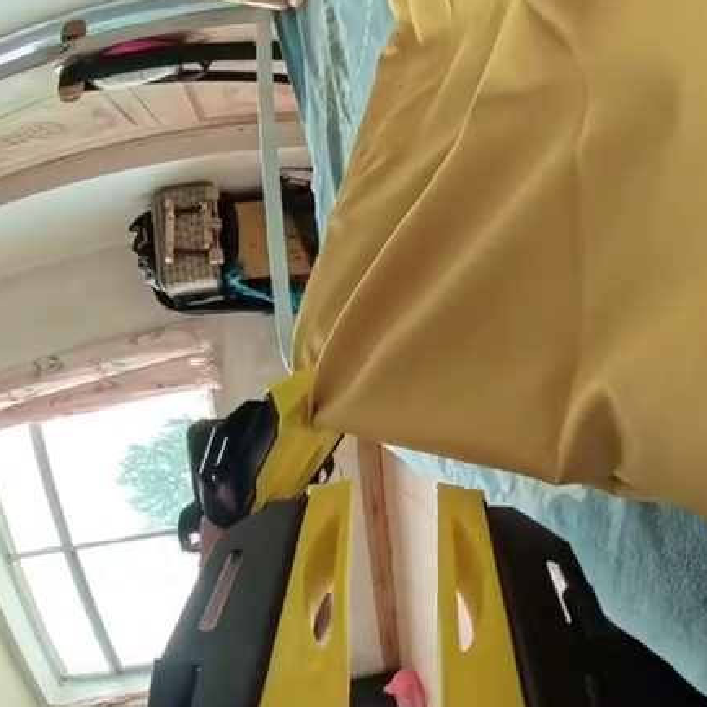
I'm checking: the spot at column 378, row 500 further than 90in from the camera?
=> Yes.
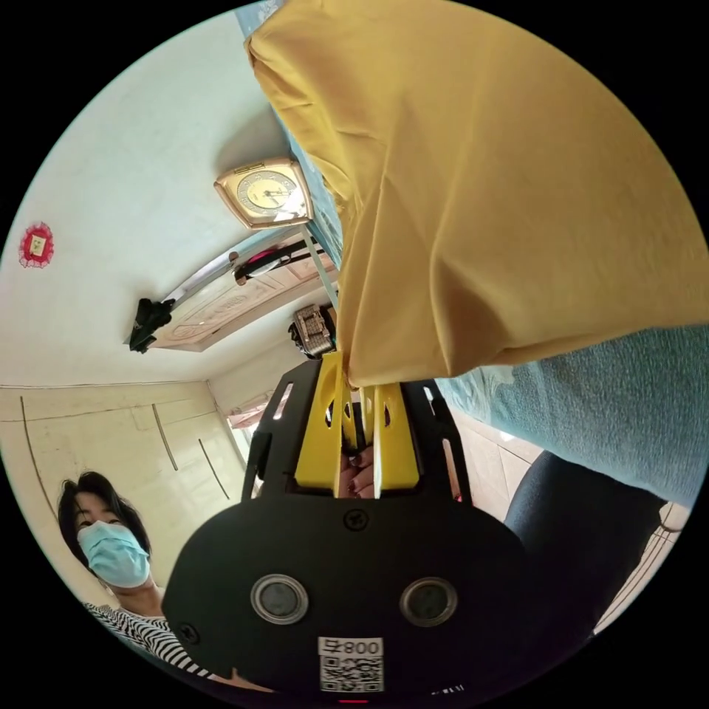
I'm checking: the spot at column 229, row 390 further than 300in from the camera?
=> No.
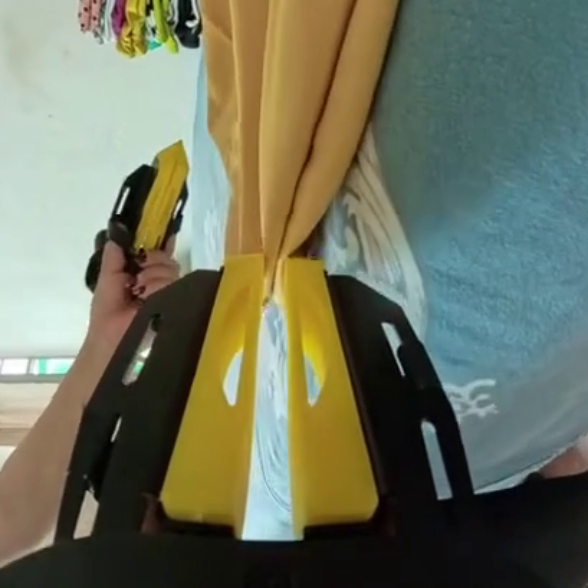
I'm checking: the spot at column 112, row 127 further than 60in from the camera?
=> No.
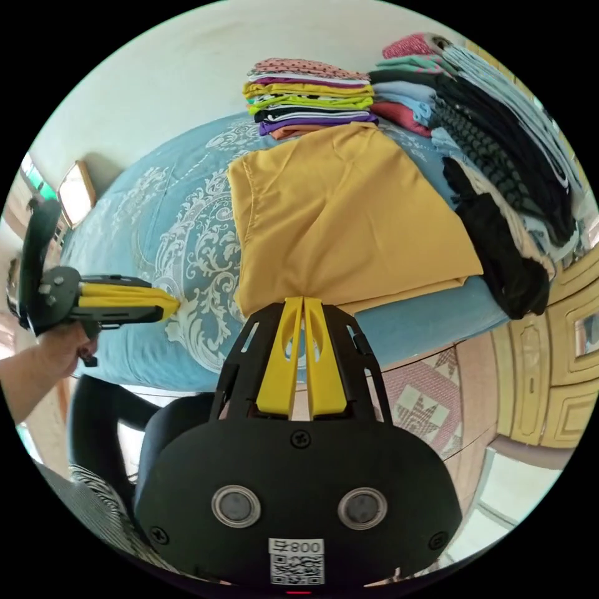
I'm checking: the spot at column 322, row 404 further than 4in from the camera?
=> No.
